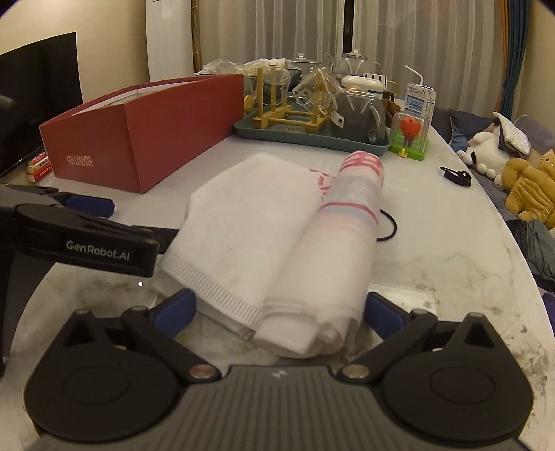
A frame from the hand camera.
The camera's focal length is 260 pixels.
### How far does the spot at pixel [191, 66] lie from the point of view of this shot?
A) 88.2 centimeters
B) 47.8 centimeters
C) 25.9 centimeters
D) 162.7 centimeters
D

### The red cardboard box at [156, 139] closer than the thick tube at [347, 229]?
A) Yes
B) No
B

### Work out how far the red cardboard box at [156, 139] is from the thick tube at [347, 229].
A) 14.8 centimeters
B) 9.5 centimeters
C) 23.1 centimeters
C

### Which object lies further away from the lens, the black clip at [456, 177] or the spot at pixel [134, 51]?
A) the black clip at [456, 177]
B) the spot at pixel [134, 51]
B

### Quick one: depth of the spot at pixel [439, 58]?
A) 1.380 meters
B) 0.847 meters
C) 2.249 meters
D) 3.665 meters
A

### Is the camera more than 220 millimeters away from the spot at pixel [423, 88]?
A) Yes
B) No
A

